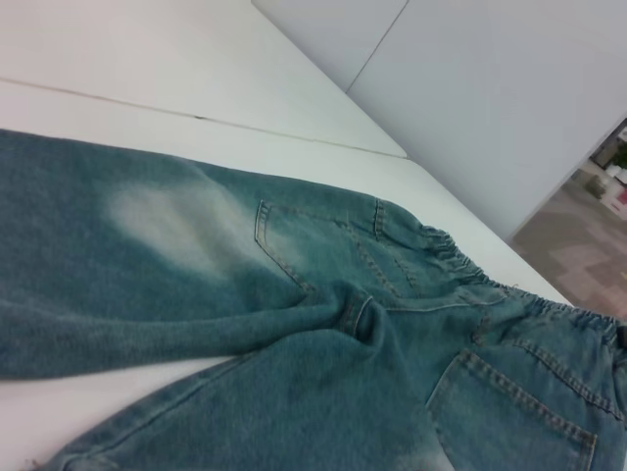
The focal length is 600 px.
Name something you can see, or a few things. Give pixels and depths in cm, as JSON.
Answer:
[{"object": "waist", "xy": [460, 255], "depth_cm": 63.5}, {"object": "shorts", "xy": [294, 324], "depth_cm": 34.3}]

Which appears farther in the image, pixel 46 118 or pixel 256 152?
pixel 256 152

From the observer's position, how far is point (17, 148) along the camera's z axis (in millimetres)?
367

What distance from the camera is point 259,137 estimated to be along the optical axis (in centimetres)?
63.7

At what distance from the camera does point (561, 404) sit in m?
0.503

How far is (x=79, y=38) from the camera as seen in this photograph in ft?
1.843

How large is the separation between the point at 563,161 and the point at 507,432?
1.879 ft

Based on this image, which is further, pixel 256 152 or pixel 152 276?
pixel 256 152

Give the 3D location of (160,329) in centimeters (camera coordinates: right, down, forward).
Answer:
(-7.1, 4.4, 29.0)

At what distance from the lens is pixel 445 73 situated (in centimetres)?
99.0

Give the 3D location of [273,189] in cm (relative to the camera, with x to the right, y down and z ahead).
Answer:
(-2.9, -4.3, 52.3)

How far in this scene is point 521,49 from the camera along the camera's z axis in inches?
36.25

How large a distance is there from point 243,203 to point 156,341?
213mm

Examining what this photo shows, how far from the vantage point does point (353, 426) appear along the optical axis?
343 millimetres

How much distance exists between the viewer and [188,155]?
507 mm

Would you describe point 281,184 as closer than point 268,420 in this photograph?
No

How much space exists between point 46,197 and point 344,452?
223mm

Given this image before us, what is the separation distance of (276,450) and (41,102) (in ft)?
0.996
